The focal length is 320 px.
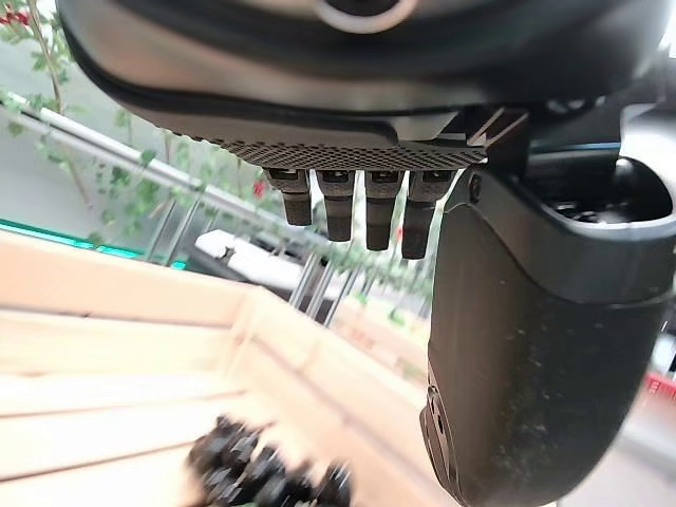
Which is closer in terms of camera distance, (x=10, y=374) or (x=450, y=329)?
(x=450, y=329)

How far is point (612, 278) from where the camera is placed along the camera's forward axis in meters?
0.06

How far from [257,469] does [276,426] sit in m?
0.16

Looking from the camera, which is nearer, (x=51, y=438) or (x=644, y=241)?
(x=644, y=241)

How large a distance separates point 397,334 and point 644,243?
0.65m

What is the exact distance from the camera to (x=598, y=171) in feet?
0.20

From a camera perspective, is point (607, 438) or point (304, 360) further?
point (304, 360)

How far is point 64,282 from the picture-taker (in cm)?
30.6

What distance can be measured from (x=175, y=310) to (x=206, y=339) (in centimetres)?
6.3

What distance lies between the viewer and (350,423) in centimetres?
34.9

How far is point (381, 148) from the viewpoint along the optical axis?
72 mm

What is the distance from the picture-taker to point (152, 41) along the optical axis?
4.8cm

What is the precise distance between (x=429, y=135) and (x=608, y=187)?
0.04m

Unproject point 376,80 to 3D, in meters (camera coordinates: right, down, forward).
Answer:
(0.004, -0.029, 0.051)

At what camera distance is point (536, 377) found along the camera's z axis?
0.08 meters

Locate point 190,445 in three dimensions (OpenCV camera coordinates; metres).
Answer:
(-0.156, 0.172, 0.306)

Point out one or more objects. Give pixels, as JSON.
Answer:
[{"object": "grapes", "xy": [265, 476]}]

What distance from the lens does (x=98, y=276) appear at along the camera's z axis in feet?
1.07
